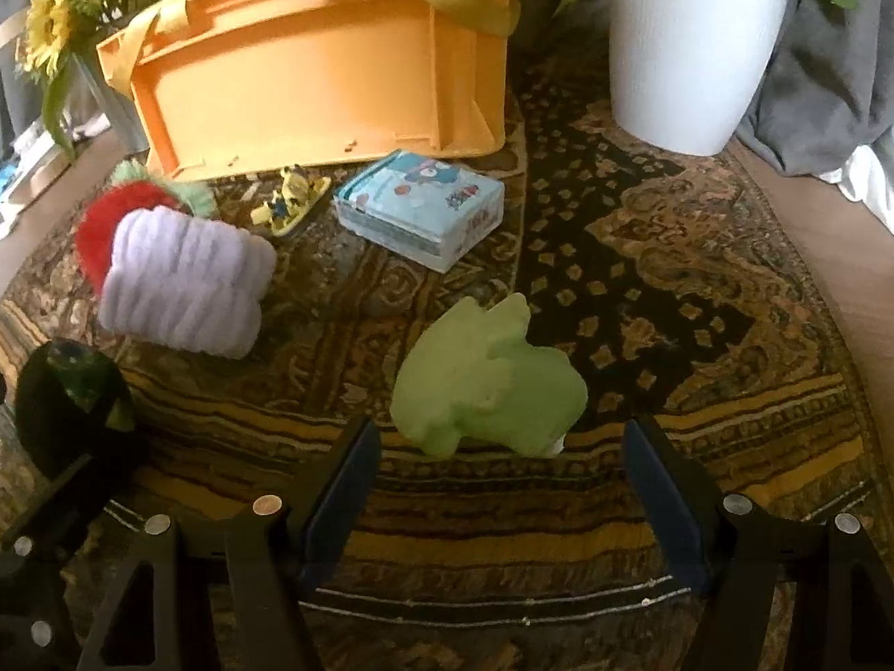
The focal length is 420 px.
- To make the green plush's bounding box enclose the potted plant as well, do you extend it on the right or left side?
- Right
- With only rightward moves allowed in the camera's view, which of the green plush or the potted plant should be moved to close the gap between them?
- The green plush
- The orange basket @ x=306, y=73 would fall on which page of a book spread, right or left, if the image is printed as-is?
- Left
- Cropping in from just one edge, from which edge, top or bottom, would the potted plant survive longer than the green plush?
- Bottom
